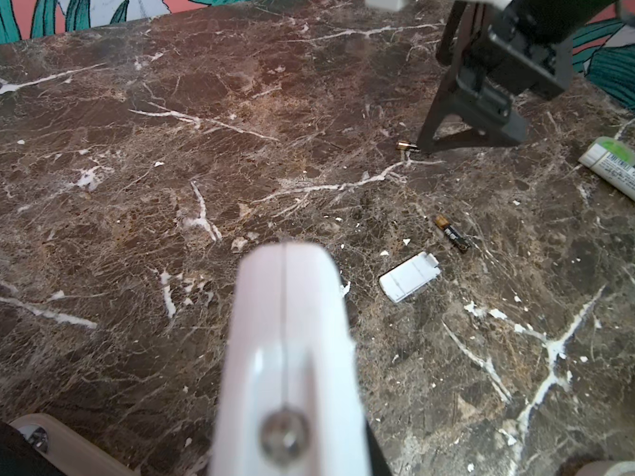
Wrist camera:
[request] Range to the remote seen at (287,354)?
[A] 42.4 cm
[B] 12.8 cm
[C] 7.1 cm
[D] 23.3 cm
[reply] [C]
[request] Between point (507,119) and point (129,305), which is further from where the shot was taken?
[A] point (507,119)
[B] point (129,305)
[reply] [B]
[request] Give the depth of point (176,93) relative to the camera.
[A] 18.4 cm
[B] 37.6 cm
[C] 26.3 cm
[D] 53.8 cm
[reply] [B]
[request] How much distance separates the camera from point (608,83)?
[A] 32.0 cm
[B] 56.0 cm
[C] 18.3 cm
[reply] [B]
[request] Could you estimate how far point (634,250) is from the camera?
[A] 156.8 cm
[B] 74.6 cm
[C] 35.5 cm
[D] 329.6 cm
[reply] [C]
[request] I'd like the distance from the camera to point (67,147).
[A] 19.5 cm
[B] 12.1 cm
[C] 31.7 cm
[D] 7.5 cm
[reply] [C]
